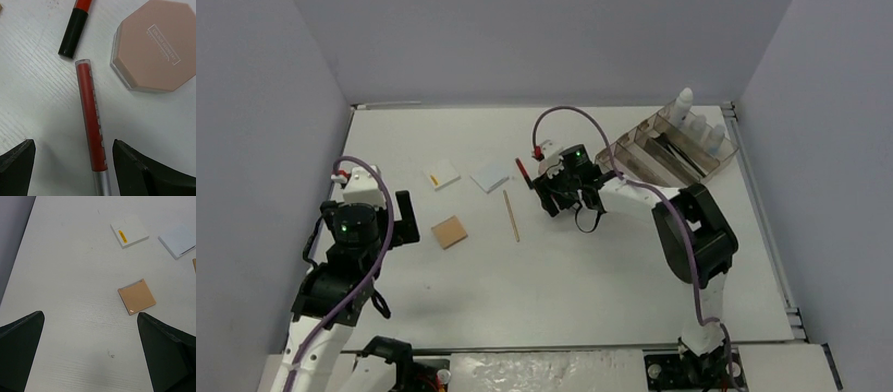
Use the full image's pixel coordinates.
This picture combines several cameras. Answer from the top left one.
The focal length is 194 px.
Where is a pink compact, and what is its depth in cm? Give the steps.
Location: (160, 44)
Edge pixels: (133, 13), (184, 82)
Apparent size = √((184 − 133)² + (82 − 13)²) = 86 px
Actual size ≈ 6.2 cm
Depth = focal length × actual size ÷ apparent size = 194 × 6.2 ÷ 86 = 14.0 cm
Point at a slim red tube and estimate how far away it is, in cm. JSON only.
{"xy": [93, 123], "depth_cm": 15.9}
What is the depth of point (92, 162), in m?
0.162
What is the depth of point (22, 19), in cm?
16.4
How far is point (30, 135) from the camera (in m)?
0.170
